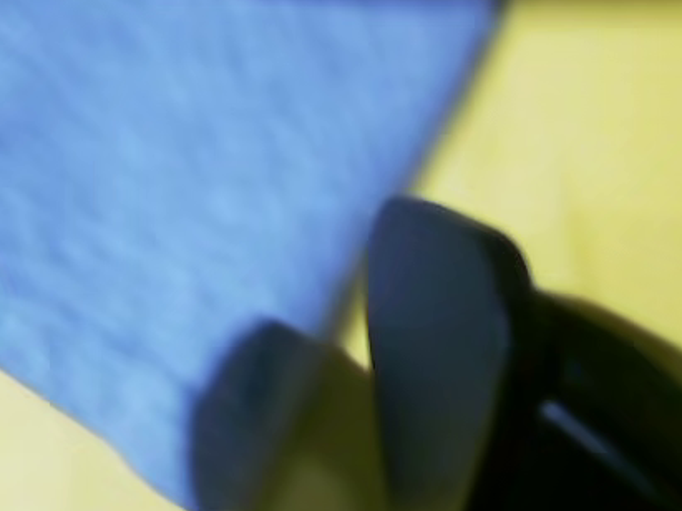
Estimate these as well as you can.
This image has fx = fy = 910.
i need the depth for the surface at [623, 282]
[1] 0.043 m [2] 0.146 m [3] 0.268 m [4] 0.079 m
2
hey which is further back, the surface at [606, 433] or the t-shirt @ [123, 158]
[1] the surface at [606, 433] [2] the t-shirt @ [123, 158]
2
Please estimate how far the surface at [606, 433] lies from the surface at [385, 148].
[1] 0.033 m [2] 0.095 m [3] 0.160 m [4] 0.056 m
2
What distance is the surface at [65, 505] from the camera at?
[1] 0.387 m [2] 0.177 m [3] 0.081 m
2
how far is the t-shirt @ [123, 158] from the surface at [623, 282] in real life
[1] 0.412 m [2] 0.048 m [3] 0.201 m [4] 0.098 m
4
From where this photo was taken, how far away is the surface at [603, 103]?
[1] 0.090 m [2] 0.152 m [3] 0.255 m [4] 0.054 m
2
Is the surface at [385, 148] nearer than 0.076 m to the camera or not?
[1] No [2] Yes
1
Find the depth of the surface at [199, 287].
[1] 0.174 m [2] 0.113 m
1
